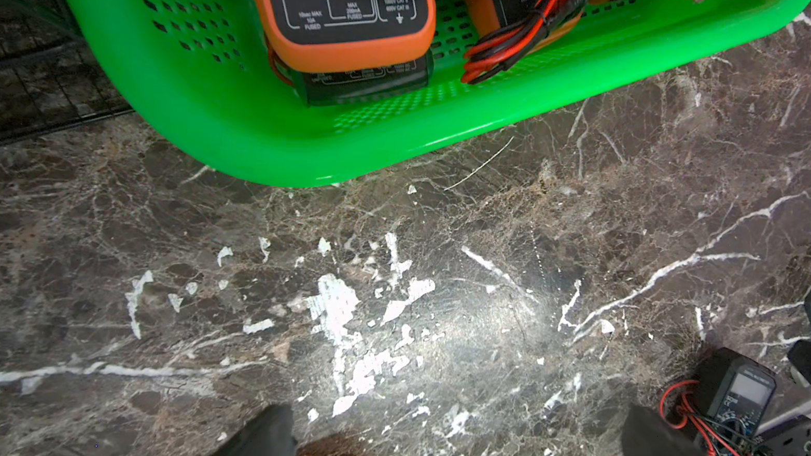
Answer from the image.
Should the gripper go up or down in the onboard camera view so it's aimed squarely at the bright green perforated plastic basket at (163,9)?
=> up
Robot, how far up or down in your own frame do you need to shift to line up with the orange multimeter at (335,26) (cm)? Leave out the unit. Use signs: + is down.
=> -9.3
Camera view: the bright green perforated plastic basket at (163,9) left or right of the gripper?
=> left
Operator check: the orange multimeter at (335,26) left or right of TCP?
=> left
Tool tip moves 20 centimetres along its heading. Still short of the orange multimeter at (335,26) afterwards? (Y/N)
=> N
